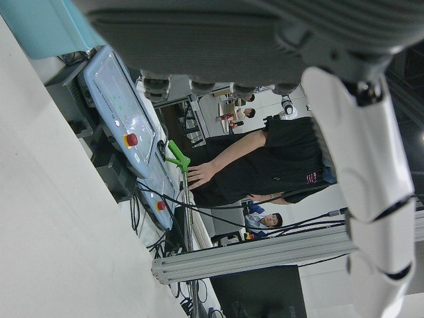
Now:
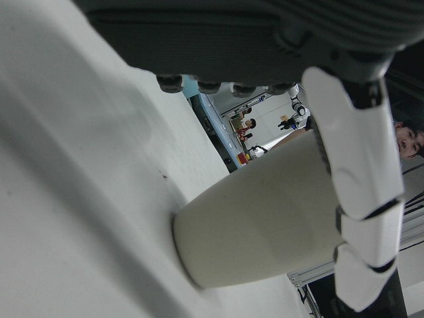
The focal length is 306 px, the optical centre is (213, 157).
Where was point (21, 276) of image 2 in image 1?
out of view
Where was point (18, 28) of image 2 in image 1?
out of view
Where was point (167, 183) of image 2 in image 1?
out of view
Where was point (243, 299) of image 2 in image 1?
out of view
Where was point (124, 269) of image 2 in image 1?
out of view
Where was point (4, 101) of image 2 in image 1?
out of view
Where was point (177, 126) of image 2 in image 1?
out of view
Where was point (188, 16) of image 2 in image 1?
moved
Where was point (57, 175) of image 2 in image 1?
out of view
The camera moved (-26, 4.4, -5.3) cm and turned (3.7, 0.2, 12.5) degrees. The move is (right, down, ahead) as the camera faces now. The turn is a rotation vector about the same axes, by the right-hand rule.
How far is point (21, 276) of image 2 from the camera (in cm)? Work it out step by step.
In image 1: out of view, so can't triangulate
Estimated depth: about 8.2 cm
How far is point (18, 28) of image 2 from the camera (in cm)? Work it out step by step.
In image 1: out of view, so can't triangulate
Estimated depth: about 13.4 cm
